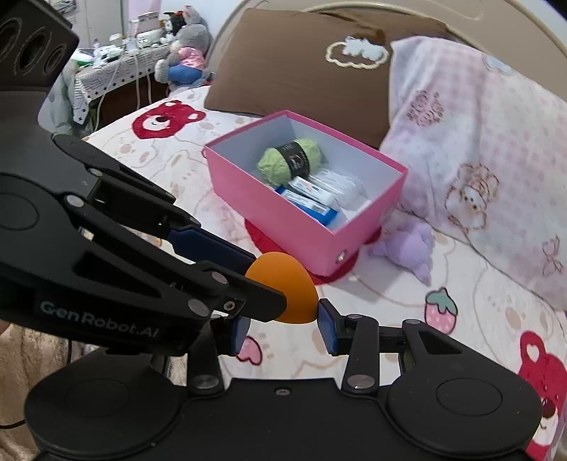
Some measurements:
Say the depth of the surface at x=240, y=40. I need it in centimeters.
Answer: Looks like 59.9 centimeters.
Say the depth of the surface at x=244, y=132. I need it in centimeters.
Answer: Looks like 45.3 centimeters.
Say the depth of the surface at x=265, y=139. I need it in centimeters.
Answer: Looks like 49.9 centimeters.
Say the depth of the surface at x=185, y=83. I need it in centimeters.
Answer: Looks like 98.5 centimeters.
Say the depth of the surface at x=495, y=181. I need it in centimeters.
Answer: Looks like 34.0 centimeters.
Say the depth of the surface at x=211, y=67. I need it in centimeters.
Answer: Looks like 95.6 centimeters.
